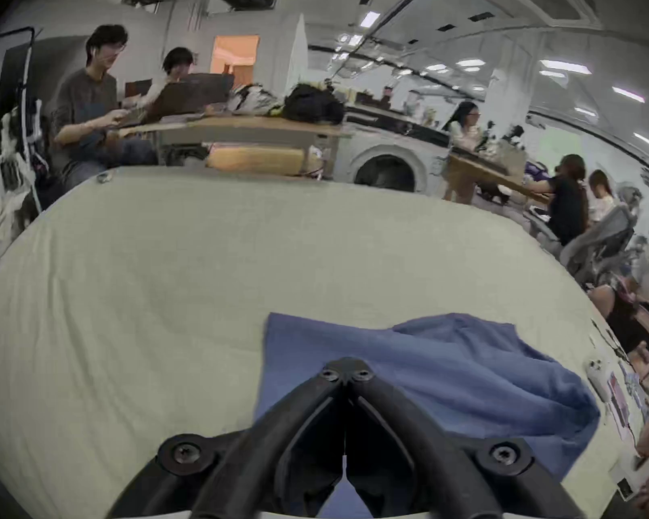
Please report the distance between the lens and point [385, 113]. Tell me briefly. I'd say 91.2 centimeters.
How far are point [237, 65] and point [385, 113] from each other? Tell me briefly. It's about 562.9 centimeters.
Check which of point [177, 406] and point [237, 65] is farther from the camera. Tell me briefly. Probably point [237, 65].
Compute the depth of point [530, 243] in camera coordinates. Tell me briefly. It's roughly 72.9 centimeters from the lens.
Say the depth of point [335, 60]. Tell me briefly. Close to 520.3 centimeters.
